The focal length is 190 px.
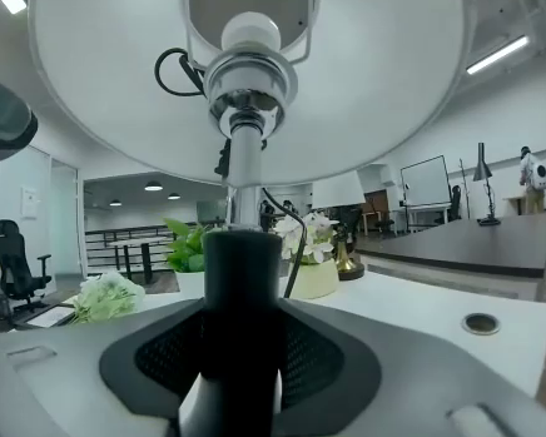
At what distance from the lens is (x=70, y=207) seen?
2461 millimetres

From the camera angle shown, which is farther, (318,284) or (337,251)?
(337,251)

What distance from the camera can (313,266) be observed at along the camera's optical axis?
1.405 feet

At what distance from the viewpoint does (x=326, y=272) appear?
43.8cm

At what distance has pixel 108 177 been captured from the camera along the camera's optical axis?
3.042m

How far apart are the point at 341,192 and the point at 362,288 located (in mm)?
257

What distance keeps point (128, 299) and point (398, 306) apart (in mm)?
552

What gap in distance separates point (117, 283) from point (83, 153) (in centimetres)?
453.5

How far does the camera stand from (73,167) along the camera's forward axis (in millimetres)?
2446

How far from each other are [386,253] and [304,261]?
536 mm

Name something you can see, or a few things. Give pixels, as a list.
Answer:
- shade (98, 54)

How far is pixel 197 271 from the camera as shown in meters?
0.355

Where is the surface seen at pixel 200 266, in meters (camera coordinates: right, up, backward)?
(-0.140, -0.096, -0.352)

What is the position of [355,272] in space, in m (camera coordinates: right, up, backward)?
(0.234, -0.153, -0.520)

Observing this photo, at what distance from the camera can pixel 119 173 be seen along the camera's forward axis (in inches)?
122.32

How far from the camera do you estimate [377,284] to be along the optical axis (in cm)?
45.2
